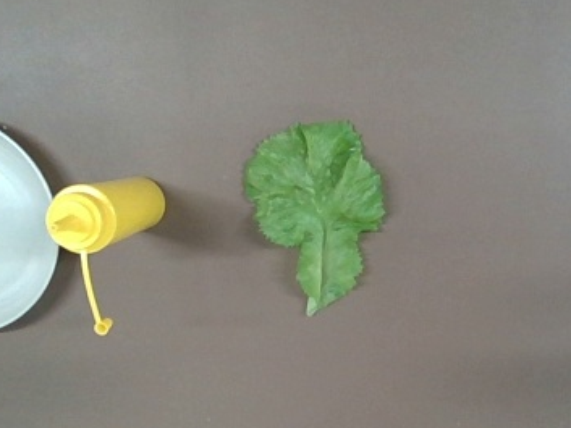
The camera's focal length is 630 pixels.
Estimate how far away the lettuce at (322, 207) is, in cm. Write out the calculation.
True size ≈ 14.3 cm
Edge pixels: (283, 131), (358, 276)
Apparent size = sqrt((358 - 283)^2 + (276 - 131)^2) = 163 px
Distance = focal length * true size / apparent size = 630 * 14.3 / 163 = 55.3 cm
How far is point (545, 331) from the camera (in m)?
0.571
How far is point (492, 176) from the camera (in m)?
0.547
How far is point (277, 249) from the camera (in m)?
0.567
